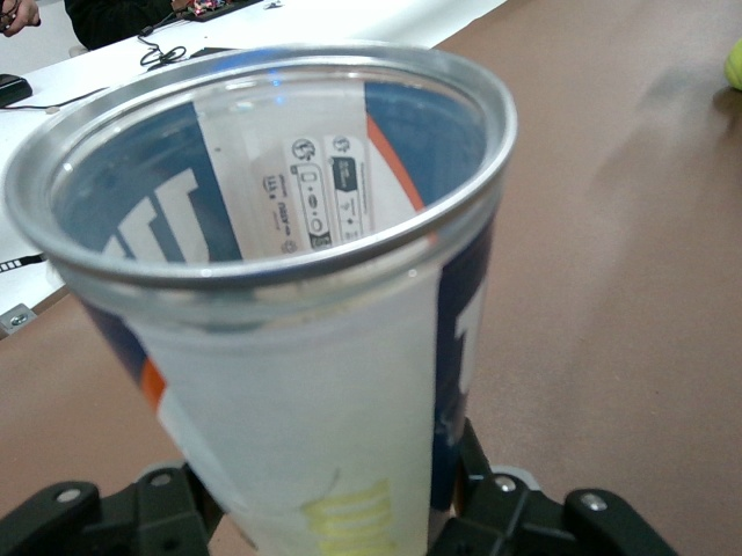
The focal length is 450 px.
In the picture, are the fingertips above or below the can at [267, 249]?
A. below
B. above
A. below
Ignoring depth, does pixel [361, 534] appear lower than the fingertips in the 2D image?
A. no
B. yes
B. yes
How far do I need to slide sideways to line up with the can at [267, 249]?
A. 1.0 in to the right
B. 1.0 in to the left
B. 1.0 in to the left
